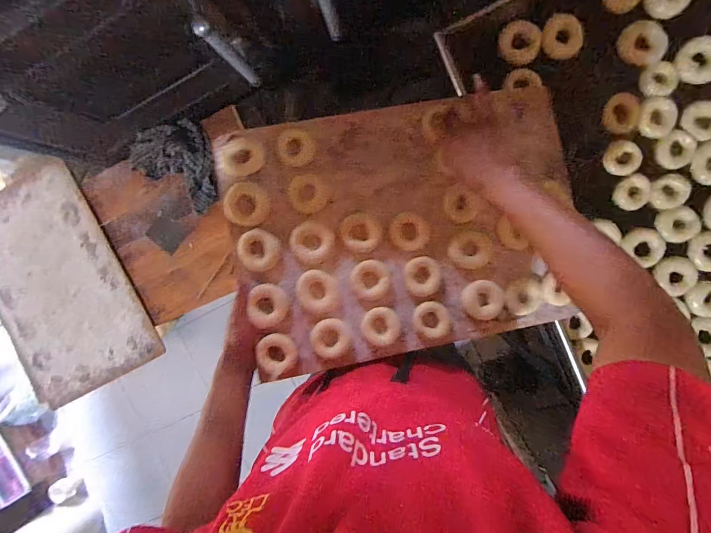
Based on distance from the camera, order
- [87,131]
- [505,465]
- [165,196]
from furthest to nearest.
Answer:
[165,196]
[87,131]
[505,465]

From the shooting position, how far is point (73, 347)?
1.10 metres

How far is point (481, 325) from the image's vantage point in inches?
25.41

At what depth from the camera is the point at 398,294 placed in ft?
2.08

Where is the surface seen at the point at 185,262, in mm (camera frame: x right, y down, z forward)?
(-473, -12, 1015)

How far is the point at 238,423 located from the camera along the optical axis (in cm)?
58.3

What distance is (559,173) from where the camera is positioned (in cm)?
65.1

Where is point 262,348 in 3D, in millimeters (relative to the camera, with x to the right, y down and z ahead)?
(-155, 136, 608)

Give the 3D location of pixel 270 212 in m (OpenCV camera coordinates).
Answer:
(-0.142, -0.090, 0.611)

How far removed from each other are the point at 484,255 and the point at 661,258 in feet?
1.20

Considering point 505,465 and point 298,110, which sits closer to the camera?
point 505,465

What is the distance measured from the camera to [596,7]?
2.274ft

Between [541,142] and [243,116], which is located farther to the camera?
[243,116]

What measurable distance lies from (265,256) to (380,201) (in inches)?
8.52

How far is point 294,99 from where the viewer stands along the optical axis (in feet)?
2.88

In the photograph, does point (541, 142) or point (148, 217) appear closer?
point (541, 142)

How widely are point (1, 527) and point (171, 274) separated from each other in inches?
59.88

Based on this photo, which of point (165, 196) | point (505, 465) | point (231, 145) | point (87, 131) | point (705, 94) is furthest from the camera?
point (165, 196)

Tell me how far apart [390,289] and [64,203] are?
0.97m

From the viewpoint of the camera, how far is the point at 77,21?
64.2 cm

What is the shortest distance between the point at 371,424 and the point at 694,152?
0.79 metres

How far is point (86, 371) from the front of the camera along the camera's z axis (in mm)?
1050

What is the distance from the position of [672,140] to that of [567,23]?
29.3 cm
